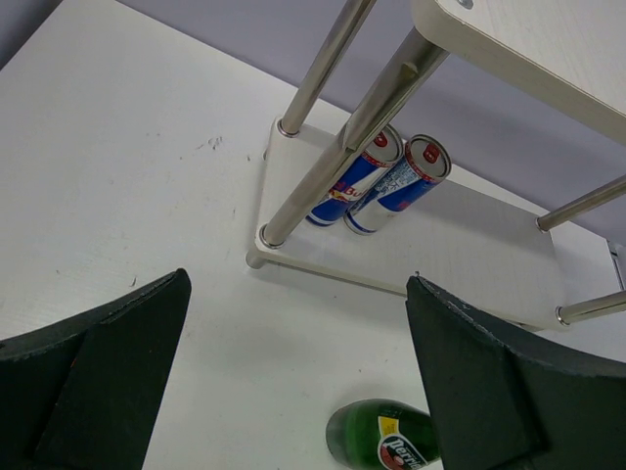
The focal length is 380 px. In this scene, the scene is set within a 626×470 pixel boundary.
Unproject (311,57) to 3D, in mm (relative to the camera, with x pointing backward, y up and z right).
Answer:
(-578, 273, 0)

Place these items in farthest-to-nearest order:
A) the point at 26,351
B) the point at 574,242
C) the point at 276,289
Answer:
the point at 574,242 → the point at 276,289 → the point at 26,351

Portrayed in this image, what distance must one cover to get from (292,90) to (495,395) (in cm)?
60.2

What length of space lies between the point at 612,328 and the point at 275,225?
2.347 ft

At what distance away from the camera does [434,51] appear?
0.674 feet

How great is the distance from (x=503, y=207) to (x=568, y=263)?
254mm

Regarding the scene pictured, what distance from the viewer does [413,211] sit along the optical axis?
52.2 cm

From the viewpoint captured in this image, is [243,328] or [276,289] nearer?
[243,328]

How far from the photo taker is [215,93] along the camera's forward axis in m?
0.544

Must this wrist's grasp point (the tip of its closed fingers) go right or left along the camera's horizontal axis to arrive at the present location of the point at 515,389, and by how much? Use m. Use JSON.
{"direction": "right", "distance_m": 0.043}

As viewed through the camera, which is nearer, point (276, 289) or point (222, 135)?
point (276, 289)

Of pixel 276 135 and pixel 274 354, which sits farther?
pixel 276 135

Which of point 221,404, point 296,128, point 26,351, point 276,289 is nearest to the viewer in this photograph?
point 26,351

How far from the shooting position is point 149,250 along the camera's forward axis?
415 mm

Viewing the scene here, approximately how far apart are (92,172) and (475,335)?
0.448m

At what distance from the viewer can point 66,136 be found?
0.427 m

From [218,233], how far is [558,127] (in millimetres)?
561

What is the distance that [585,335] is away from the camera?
0.674m

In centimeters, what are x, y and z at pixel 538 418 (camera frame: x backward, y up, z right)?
(-6.3, -3.0, 3.8)

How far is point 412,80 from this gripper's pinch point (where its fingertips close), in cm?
14.9

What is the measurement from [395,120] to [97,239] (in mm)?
483

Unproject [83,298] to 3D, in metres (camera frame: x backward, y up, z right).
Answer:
(-0.370, -0.059, -0.222)

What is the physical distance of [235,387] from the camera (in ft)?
1.297

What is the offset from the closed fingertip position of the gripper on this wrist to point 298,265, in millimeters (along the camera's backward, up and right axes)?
(-277, -14, -8)

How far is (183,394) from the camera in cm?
37.3

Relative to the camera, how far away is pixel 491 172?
28.29 inches

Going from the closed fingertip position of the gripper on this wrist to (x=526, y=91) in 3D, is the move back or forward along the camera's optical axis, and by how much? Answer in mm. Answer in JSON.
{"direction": "forward", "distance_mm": 62}
